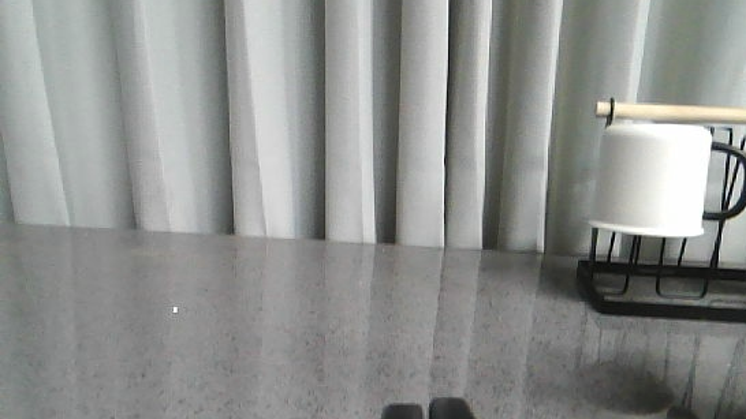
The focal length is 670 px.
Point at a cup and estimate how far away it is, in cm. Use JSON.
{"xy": [651, 187], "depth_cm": 54.1}
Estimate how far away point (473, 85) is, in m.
0.728
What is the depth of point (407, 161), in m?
0.761
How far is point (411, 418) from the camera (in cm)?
10.9
